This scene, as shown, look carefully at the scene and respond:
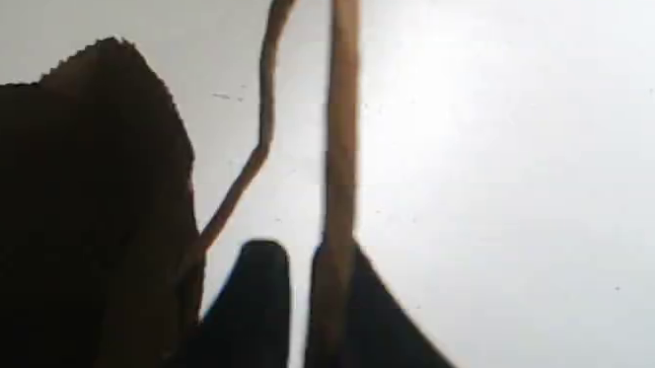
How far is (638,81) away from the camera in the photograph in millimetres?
614

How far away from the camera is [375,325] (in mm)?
94

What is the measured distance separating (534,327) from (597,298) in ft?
0.139

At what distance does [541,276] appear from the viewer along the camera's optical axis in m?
0.506

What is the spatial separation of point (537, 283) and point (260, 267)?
41.6 centimetres

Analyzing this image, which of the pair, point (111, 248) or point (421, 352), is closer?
point (421, 352)

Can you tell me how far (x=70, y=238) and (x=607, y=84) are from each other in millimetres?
468

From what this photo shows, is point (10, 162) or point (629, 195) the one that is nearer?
point (10, 162)

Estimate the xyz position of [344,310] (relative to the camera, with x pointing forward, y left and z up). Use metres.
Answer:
(0.097, -0.002, -0.013)

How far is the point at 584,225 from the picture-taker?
0.532 m

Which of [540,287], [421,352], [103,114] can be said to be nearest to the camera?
[421,352]

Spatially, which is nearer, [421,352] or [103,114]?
[421,352]

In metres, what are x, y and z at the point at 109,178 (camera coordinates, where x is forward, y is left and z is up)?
(0.215, 0.053, 0.001)

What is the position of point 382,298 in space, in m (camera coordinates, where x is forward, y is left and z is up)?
(0.101, -0.006, -0.013)

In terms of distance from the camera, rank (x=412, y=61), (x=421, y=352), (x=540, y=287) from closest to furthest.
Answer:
(x=421, y=352)
(x=540, y=287)
(x=412, y=61)

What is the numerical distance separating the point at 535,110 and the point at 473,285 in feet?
0.488

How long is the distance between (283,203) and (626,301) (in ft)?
0.641

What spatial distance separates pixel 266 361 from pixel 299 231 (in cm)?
42.7

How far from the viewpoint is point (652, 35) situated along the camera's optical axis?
2.122 feet

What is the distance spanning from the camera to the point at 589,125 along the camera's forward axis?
1.912ft

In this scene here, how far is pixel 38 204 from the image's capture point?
8.68 inches

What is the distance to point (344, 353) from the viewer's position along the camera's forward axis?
0.290 feet

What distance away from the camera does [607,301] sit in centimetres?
50.0
